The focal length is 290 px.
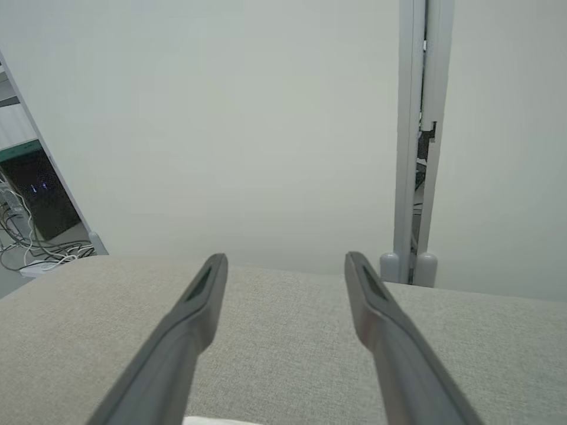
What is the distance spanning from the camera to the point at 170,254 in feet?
2.962

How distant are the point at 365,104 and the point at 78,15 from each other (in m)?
0.642

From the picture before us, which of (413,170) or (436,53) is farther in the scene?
(413,170)

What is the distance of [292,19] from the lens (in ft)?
1.642

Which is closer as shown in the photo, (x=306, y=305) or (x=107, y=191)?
(x=306, y=305)

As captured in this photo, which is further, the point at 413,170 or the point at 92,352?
the point at 413,170

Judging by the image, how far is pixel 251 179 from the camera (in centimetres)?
66.9

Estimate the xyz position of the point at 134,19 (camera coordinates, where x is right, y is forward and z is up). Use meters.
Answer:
(-0.297, 0.597, 0.385)

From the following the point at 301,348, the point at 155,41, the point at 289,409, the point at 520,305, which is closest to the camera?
the point at 289,409

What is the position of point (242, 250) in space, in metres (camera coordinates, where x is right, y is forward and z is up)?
(-0.111, 0.782, -0.104)

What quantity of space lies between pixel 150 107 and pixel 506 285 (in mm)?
855

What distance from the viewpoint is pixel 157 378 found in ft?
0.192

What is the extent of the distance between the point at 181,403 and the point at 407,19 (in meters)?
0.547

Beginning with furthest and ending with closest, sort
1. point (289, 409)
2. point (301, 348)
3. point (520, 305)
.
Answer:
point (520, 305) → point (301, 348) → point (289, 409)

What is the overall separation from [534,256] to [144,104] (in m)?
0.864

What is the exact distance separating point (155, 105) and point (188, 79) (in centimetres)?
11.5

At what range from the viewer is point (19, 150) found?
137.3 cm

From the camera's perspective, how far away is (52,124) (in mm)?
825

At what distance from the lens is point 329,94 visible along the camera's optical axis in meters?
0.531

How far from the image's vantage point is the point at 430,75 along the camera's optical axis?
474 mm

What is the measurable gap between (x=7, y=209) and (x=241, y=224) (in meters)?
1.482

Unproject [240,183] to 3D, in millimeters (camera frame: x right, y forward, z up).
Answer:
(-100, 686, 67)

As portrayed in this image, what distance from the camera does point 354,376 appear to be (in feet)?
0.777
